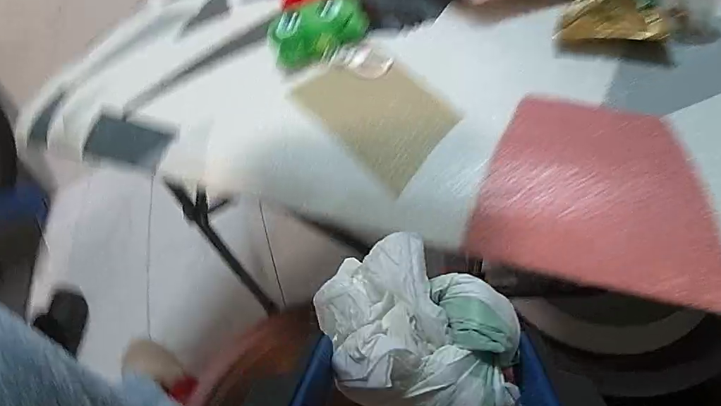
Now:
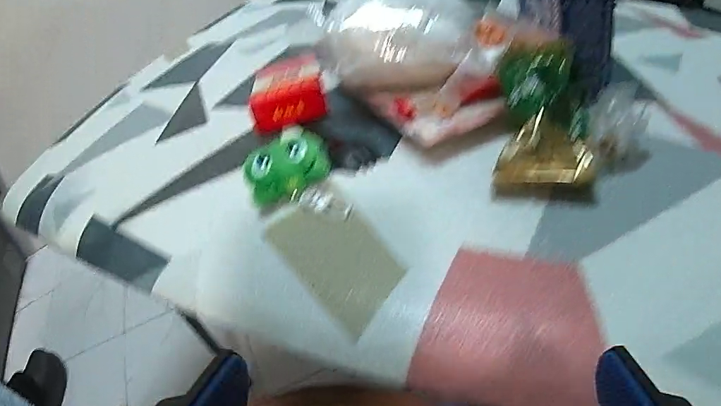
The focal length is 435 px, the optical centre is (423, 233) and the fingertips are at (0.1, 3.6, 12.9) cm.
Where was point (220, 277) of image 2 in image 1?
[236, 142]
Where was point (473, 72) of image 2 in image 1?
out of view
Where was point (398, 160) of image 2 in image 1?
[446, 22]
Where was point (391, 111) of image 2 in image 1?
out of view
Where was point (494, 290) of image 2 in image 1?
[569, 139]
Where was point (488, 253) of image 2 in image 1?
[558, 101]
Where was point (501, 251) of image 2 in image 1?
[574, 100]
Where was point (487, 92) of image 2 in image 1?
out of view
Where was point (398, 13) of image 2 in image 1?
out of view
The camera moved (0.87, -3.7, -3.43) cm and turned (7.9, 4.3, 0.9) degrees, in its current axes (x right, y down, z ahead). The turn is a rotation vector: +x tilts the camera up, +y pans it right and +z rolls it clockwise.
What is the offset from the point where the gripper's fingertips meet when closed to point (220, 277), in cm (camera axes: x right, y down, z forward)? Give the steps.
Match in image 1: (236, 142)
Lens distortion: too large to triangulate
Depth ≈ 20.5 cm
Right of the camera ≈ -10.4 cm
Down from the camera ≈ 2.3 cm
From the fingertips = (right, down, depth) - fingertips = (-10.4, 2.3, 20.5) - (0.1, 3.6, 12.9) = (-10.5, -1.3, 7.6) cm
Between the fingers? no
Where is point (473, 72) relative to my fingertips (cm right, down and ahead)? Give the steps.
Match in image 1: out of view, so can't triangulate
Depth ≈ 25.2 cm
Right of the camera ≈ 3.0 cm
Down from the camera ≈ -9.8 cm
From the fingertips = (right, down, depth) - fingertips = (3.0, -9.8, 25.2) - (0.1, 3.6, 12.9) = (2.9, -13.4, 12.3) cm
Between the fingers? no
